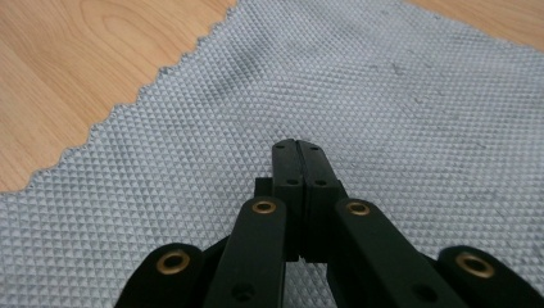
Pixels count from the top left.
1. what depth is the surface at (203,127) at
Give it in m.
0.121 metres
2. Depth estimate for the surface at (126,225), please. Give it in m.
0.085 metres
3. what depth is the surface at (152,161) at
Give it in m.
0.113 metres
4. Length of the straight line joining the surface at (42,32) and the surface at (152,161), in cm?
10.3 centimetres
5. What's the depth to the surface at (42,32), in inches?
5.7 inches
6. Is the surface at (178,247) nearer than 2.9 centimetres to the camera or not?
no
